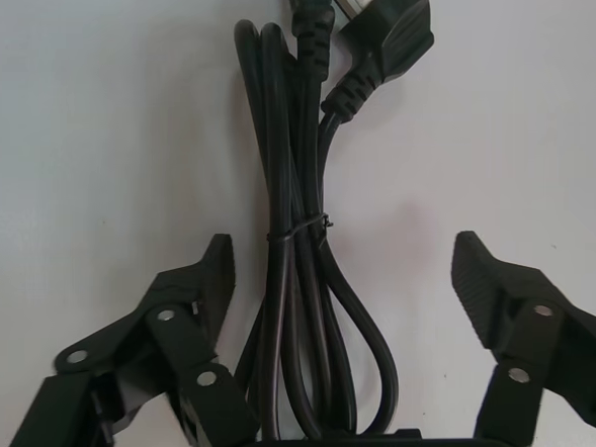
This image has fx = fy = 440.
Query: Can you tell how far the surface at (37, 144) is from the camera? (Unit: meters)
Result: 0.144 m from the camera.
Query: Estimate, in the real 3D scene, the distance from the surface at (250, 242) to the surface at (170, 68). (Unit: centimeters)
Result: My estimate is 6.8 cm.
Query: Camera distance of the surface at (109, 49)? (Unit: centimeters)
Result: 15.1 cm.
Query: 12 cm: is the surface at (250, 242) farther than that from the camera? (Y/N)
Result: Y
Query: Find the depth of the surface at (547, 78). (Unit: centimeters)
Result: Maybe 21.8 cm.
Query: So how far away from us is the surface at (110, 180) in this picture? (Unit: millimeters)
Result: Approximately 151 mm.
